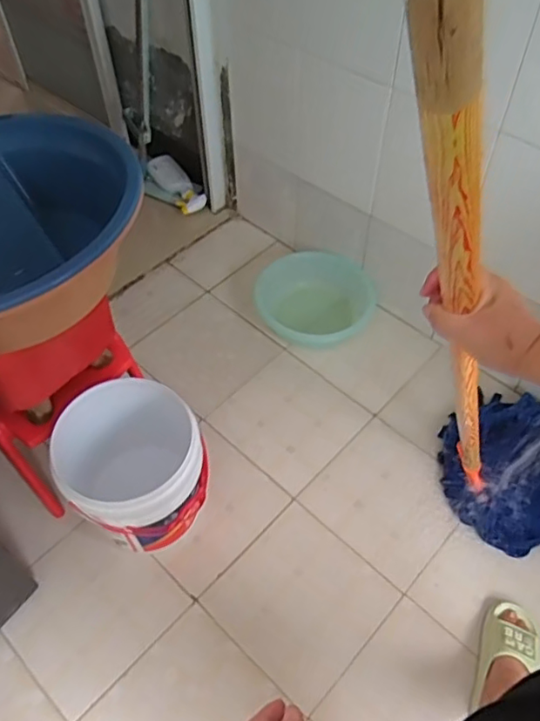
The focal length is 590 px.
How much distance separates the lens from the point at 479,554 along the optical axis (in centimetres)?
127.4

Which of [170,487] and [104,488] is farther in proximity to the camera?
[104,488]

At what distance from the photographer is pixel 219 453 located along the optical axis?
4.579 ft

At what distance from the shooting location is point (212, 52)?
5.113 ft

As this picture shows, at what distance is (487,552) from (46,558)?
94.3cm

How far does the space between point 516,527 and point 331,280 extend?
2.607 ft

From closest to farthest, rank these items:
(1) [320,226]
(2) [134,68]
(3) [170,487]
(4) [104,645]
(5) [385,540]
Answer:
(3) [170,487]
(4) [104,645]
(5) [385,540]
(1) [320,226]
(2) [134,68]

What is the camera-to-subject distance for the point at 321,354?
1.549 m

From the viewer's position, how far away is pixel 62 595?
3.948 ft

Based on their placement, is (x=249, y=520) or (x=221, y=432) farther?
(x=221, y=432)

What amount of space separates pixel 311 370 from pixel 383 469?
0.327 meters

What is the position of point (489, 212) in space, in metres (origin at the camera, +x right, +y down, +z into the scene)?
(0.431, -0.291, 1.167)

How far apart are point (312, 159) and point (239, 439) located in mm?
756

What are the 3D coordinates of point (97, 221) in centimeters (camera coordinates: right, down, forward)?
(-29.5, -23.6, 100.8)

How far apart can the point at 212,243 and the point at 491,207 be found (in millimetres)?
992

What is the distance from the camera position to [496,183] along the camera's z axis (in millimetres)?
1115

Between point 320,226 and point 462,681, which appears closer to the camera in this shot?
point 462,681

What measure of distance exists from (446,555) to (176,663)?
60.0 centimetres

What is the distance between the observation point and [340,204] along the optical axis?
1612 mm

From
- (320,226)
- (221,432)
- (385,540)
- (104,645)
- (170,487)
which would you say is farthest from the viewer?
(320,226)

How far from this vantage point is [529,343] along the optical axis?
1.557ft

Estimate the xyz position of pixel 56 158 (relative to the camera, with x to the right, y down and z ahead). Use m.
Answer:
(-0.378, -0.357, 1.045)

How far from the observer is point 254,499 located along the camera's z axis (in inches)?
52.61
